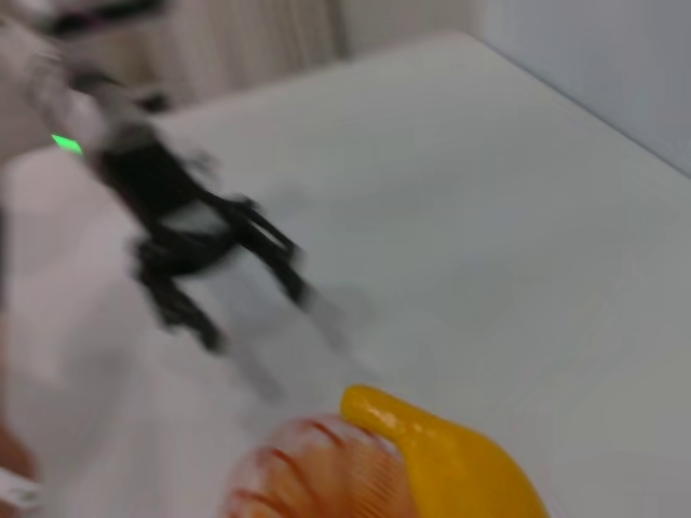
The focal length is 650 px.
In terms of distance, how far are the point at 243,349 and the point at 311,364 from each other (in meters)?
0.059

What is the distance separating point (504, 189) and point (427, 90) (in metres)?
0.244

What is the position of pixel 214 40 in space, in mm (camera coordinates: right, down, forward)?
(-362, -578, 1728)

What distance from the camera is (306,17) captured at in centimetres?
164.7

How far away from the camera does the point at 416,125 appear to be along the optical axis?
29.79 inches

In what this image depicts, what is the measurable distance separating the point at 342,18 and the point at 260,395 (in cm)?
138.1

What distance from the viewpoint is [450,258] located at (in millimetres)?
566

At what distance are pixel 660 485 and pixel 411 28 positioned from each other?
42.48 inches

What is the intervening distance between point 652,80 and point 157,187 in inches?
18.56

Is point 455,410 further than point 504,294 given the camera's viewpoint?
No

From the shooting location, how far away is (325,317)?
52.9 cm

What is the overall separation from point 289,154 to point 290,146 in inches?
0.77

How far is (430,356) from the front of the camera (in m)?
0.483

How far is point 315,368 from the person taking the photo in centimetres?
48.8

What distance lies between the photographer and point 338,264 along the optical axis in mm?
580

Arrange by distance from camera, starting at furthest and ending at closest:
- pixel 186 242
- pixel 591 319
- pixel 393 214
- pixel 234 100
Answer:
pixel 234 100 → pixel 393 214 → pixel 591 319 → pixel 186 242

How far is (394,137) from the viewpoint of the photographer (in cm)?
74.1

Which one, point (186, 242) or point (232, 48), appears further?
point (232, 48)

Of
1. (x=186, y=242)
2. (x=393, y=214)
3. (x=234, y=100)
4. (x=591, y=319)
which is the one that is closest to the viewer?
(x=186, y=242)

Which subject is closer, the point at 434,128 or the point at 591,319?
the point at 591,319

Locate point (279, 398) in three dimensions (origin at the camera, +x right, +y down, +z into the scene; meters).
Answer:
(-0.053, 0.100, 0.471)

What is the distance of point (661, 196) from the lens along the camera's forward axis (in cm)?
59.6

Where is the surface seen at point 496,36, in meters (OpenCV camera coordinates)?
(0.196, -0.306, 0.897)
